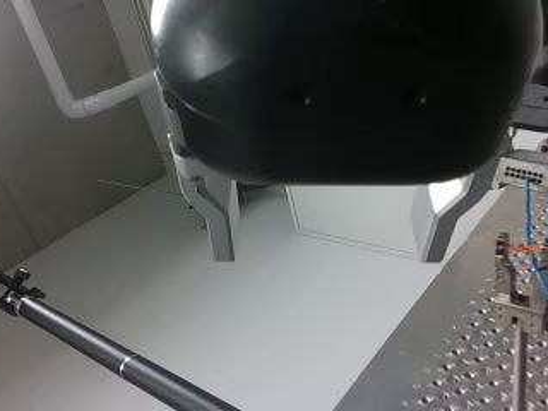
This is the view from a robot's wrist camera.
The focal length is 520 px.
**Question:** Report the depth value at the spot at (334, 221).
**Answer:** Maybe 181 centimeters.

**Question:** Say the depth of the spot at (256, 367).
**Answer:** The depth is 142 centimeters.

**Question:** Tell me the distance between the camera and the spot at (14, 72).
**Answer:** 209 centimeters from the camera.

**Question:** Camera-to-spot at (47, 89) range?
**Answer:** The depth is 221 centimeters.

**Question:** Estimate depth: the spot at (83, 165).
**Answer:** 238 centimeters.

